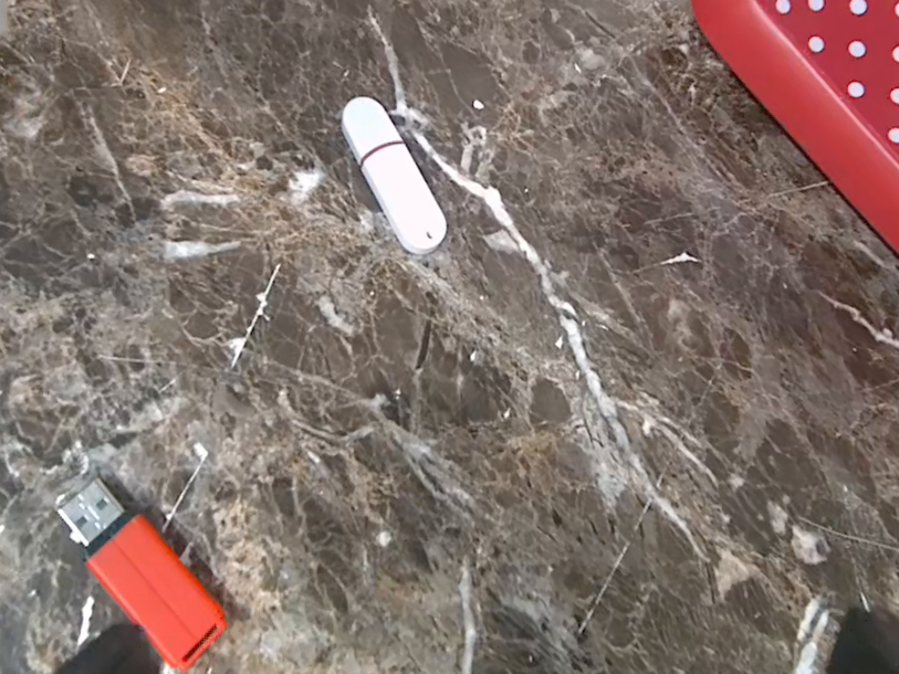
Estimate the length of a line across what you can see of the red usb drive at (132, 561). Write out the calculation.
True size ≈ 5.4 cm
Edge pixels: (75, 492), (205, 649)
Size in pixels = √((205 - 75)² + (649 - 492)²) = 204 px
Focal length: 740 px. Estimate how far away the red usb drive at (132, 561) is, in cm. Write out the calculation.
Depth = focal length × true size / size in pixels = 740 × 5.4 / 204 = 19.6 cm
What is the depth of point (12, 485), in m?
0.21
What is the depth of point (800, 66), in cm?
31.5
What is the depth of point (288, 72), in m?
0.28
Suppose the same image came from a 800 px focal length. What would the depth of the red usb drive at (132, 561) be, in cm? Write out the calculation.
Depth = focal length × true size / size in pixels = 800 × 5.4 / 204 = 21.2 cm
